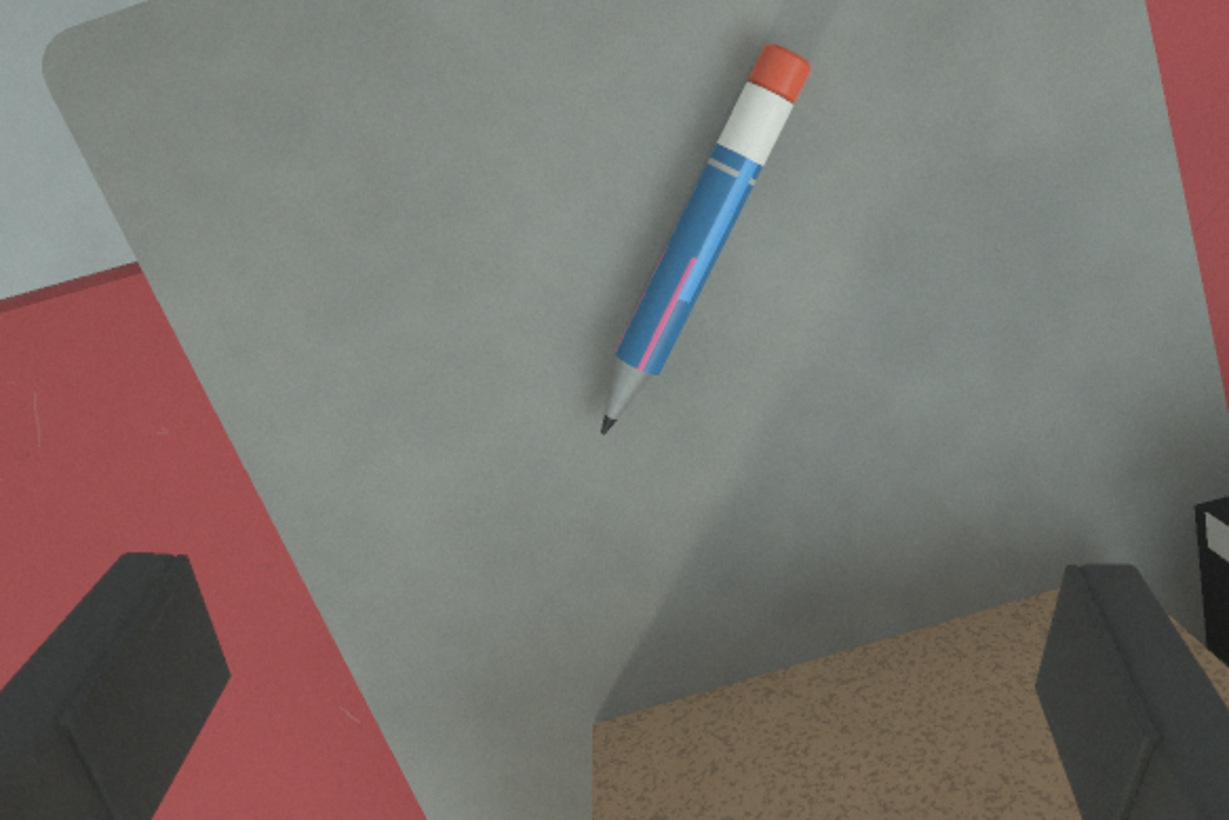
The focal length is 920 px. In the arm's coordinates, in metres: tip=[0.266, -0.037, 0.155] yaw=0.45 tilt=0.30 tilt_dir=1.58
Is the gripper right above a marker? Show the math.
Marker: pixel (705, 224)
Spot straight below the gripper: (606, 351)
Offset right in the picture ≈ 0.024 m
Offset up in the picture ≈ 0.033 m
Picture right, in the arm's axes = (cos(yaw), sin(yaw)) = (cos(0.45), sin(0.45)) = (0.900, 0.435)
Picture up, in the arm's axes = (-sin(yaw), cos(yaw)) = (-0.435, 0.900)
Move = offset right · picture right + offset up · picture up = 0.024 · (0.900, 0.435) + 0.033 · (-0.435, 0.900) = (0.007, 0.040) m
Target = tip + move = (0.266, -0.037) + (0.007, 0.040) = (0.273, 0.003) m
Length of the move = √(0.007² + 0.040²) = 0.041 m
Lined up (within 0.02 m)? 0.041 ≥ 0.02, so no
